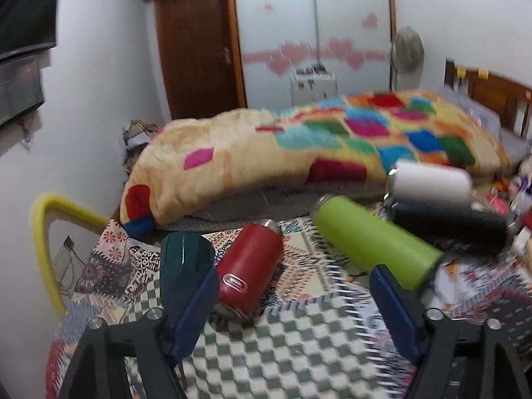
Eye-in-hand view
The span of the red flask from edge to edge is 0.058m.
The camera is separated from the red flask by 0.230m.
